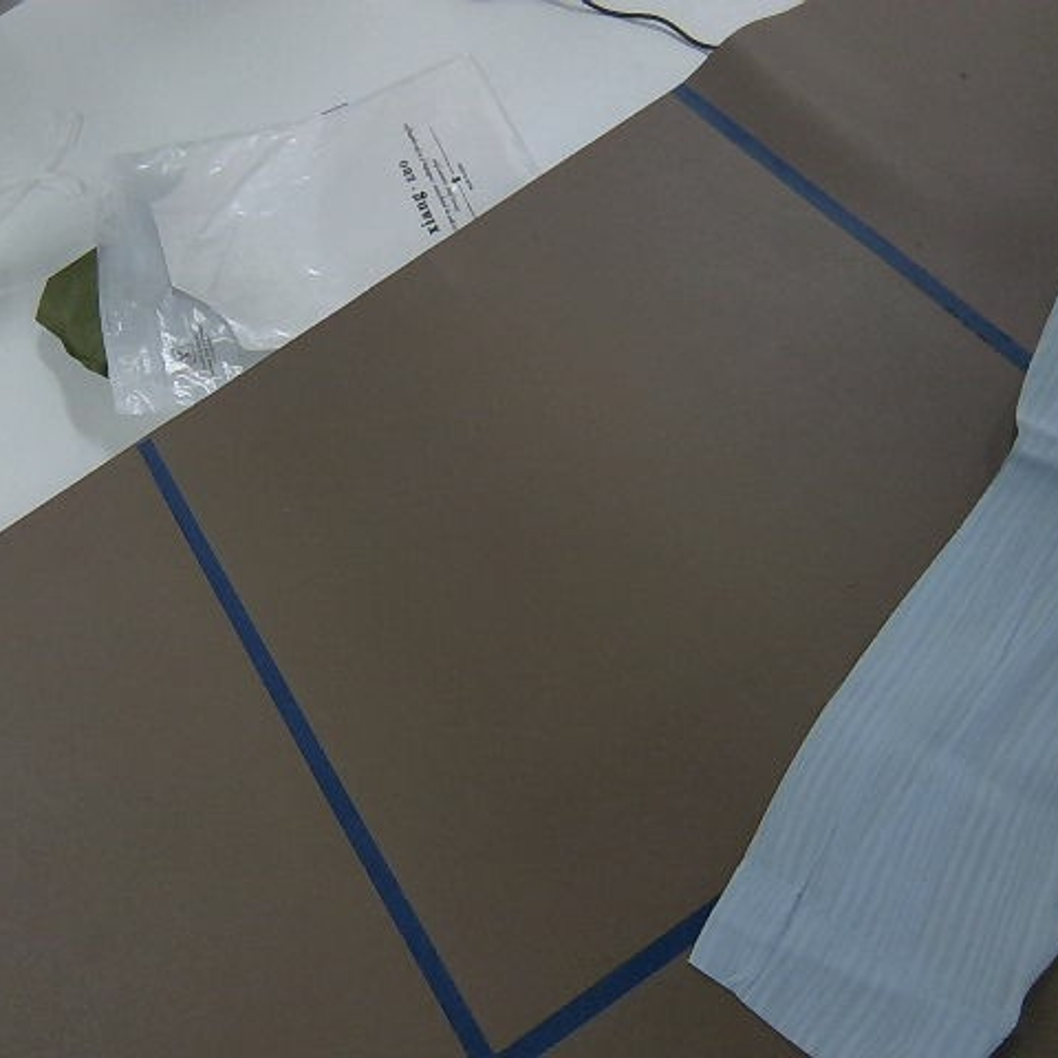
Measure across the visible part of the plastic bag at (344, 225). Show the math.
True size ≈ 33.8 cm
Opposite edges: (99, 297), (535, 170)
Apparent size = √((535 - 99)² + (297 - 170)²) = 454 px
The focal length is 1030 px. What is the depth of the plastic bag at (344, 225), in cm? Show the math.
Depth = focal length · true size / apparent size = 1030 · 33.8 / 454 = 76.7 cm
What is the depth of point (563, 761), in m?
0.474
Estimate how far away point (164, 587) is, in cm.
56.8
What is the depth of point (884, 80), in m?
0.607
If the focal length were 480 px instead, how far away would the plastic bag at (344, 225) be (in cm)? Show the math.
Depth = focal length · true size / apparent size = 480 · 33.8 / 454 = 35.7 cm
